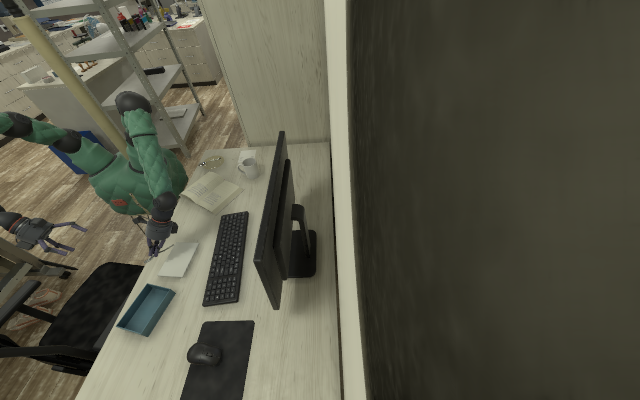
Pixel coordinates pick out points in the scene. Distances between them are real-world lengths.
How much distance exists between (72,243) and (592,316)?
3.06 meters

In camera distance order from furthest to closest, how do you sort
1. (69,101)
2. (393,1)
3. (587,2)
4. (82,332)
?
(69,101), (82,332), (393,1), (587,2)

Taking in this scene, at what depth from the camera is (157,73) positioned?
283.2 centimetres

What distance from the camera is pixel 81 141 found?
1190mm

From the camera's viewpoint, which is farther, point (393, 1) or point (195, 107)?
point (195, 107)

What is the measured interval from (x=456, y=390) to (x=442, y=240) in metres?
0.12

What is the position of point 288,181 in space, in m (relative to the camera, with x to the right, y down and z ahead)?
(-0.108, -0.063, 0.841)

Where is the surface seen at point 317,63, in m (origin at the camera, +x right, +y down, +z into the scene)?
(-0.013, -0.693, 1.250)

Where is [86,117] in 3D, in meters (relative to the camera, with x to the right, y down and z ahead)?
(-2.508, -0.886, 2.646)

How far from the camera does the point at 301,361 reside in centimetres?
78.0

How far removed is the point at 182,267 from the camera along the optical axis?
1027 mm

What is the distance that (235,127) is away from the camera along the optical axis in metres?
3.27

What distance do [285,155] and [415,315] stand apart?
737 mm

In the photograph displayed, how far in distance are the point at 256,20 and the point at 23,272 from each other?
7.461 feet

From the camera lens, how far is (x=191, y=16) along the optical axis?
419.8cm

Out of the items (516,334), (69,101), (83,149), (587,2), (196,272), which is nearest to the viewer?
(587,2)

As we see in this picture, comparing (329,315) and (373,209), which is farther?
(329,315)

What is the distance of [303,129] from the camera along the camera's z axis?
152.8 cm

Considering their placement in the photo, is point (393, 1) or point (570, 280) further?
point (393, 1)

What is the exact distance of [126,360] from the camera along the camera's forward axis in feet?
2.69

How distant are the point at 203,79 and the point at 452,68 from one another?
488.1 centimetres

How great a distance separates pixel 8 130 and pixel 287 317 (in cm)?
130.8

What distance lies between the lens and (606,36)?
0.08m
